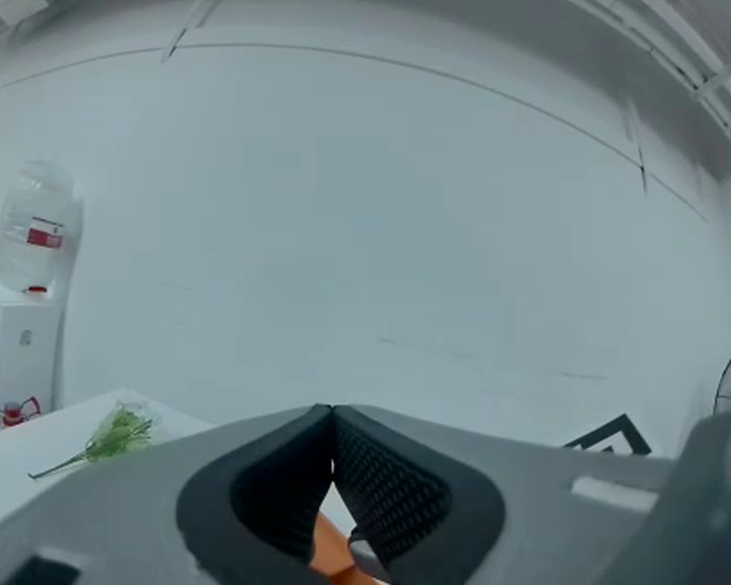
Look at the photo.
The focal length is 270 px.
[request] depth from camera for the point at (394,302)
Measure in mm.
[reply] 853mm
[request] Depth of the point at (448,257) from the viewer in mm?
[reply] 877mm
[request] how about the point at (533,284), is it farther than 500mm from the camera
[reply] Yes
